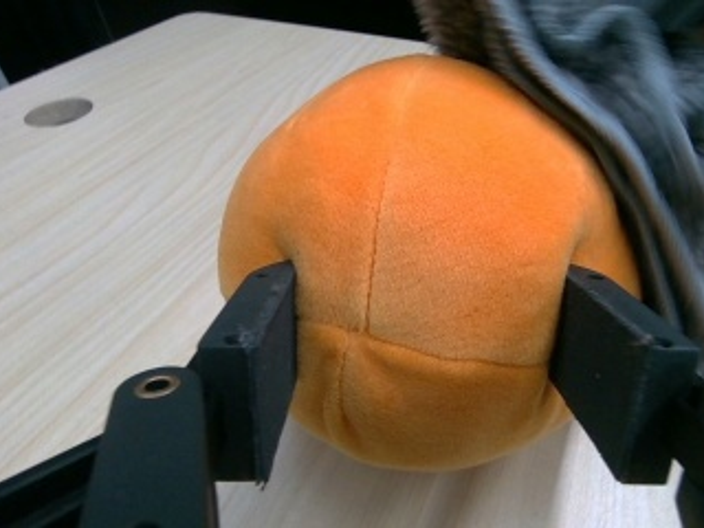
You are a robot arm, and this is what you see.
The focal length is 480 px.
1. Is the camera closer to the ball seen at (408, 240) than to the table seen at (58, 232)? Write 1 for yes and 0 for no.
1
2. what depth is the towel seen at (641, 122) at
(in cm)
approx. 12.2 centimeters
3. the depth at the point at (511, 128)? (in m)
approx. 0.093 meters
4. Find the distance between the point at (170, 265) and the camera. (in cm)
approx. 25.4 centimeters
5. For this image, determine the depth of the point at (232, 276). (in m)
approx. 0.119 meters
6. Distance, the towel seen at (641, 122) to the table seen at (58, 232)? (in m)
approx. 0.290 meters
